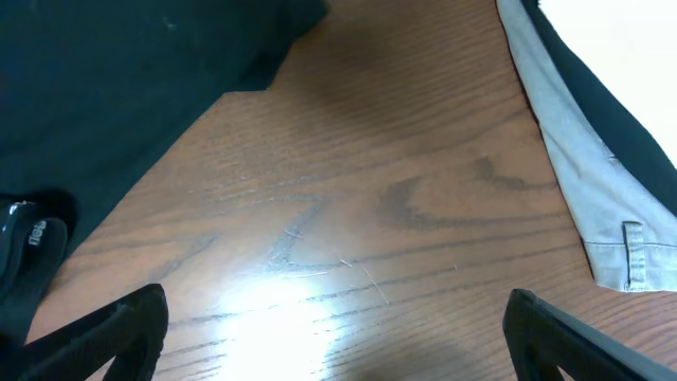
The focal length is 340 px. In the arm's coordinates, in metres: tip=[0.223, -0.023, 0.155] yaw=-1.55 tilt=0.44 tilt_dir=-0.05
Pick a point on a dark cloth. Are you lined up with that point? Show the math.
Dark cloth: pixel (633, 146)
Going straight down, the gripper lands at: (328, 237)
Gap right in the image ≈ 0.205 m
Gap up in the image ≈ 0.066 m
Image right, in the arm's axes = (cos(yaw), sin(yaw)) = (cos(-1.55), sin(-1.55)) = (0.021, -1.000)
Image up, in the arm's axes = (-sin(yaw), cos(yaw)) = (1.000, 0.021)
Move = gap right × image right + gap up × image up = 0.205 × (0.021, -1.000) + 0.066 × (1.000, 0.021) = (0.070, -0.204) m
Goal = tip + move = (0.223, -0.023) + (0.070, -0.204) = (0.293, -0.227) m
Length of the move = √(0.070² + (-0.204)²) = 0.216 m
Lined up (within 0.02 m)? 0.216 ≥ 0.02, so no
